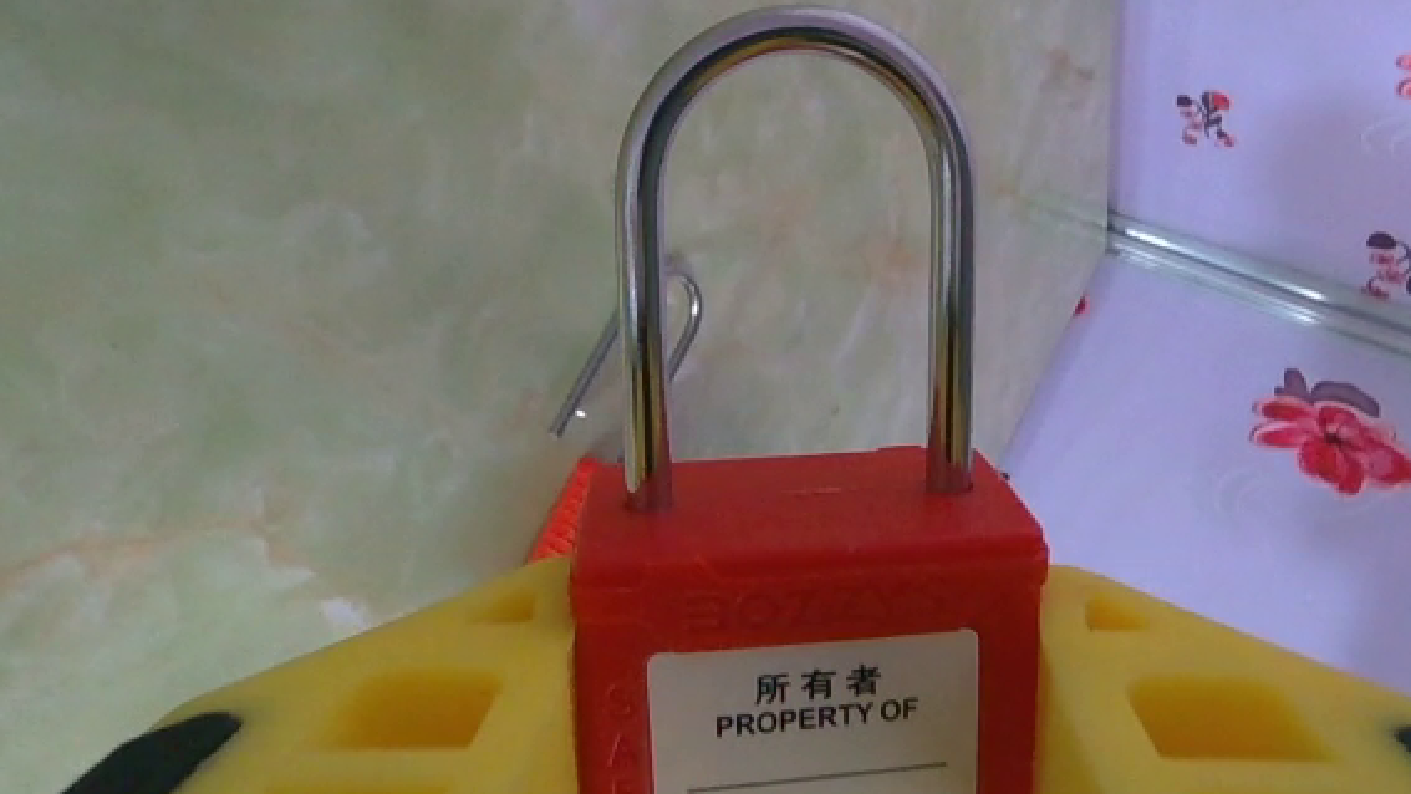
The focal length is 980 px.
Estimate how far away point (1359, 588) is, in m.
0.708
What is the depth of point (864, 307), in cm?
41.5
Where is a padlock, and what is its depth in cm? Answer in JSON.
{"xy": [810, 628], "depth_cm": 7.4}
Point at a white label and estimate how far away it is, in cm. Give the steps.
Location: (805, 745)
Edge pixels: (653, 740), (976, 740)
Size in the image = 976 − 653 = 323 px
Actual size ≈ 2.6 cm
Depth = focal length × actual size / size in the image = 980 × 2.6 / 323 = 7.9 cm
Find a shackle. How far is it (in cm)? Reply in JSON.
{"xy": [765, 31], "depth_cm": 7.9}
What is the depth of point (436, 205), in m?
0.199
